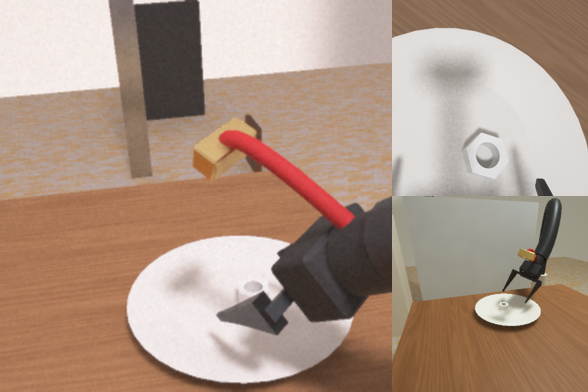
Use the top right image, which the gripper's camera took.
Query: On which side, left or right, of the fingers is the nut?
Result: right
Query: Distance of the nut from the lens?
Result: approx. 18.0 centimetres
